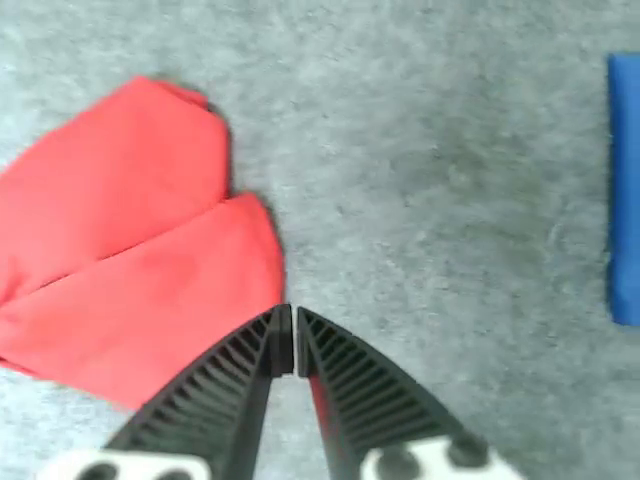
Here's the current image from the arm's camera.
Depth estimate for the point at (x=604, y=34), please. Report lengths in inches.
About 9.7 inches.

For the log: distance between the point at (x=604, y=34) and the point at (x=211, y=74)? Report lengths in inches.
About 8.7 inches.

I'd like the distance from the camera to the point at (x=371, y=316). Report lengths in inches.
About 10.2 inches.

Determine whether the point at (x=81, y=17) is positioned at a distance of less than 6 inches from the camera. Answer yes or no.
No.

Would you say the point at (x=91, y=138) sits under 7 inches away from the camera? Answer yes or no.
No.

